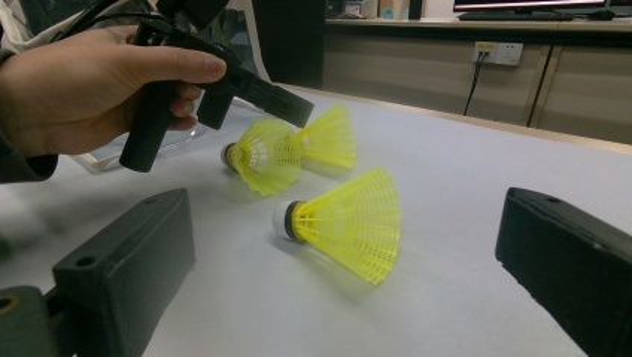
What's the distance from my viewpoint to the spot at pixel (534, 237)? Reply in plain English.
Answer: About 8.1 centimeters.
Which is farther out, the spot at pixel (137, 66) or the spot at pixel (526, 75)? Reply in plain English.
Answer: The spot at pixel (526, 75) is more distant.
Estimate the distance from the camera to the spot at pixel (231, 322). Reply in plain English.
Answer: Roughly 16.7 centimeters.
Compared with the spot at pixel (433, 155), is the spot at pixel (79, 64) farther from the camera? Answer yes or no.
Answer: No
What's the depth of the spot at pixel (544, 158) in this frame? Reply in plain English.
Answer: I'd say 32.5 centimeters.
